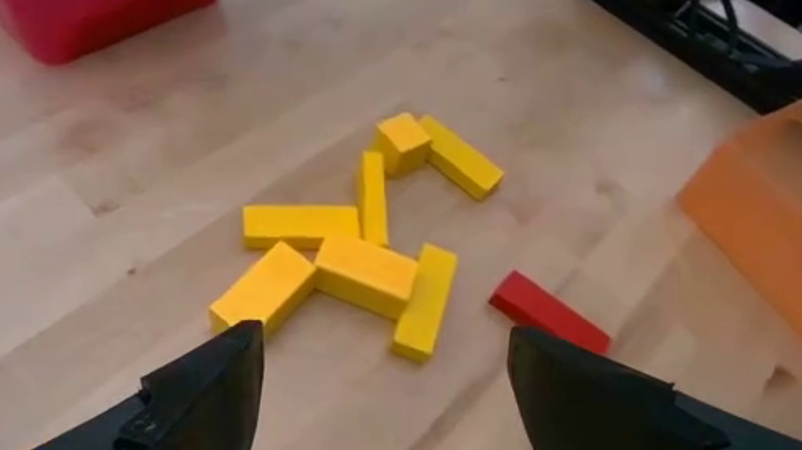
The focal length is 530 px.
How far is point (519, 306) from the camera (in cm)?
33.7
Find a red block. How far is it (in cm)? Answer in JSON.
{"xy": [524, 302], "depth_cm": 33.8}
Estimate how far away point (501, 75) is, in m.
0.47
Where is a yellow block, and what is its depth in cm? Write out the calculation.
Position in the image: (366, 273)
Endpoints: (316, 256), (410, 292)
Size in the image = √((410 − 316)² + (292 − 256)²) = 101 px
Physical size ≈ 6.0 cm
Distance from the camera = focal length × physical size / size in the image = 530 × 6.0 / 101 = 31.5 cm
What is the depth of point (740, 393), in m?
0.35
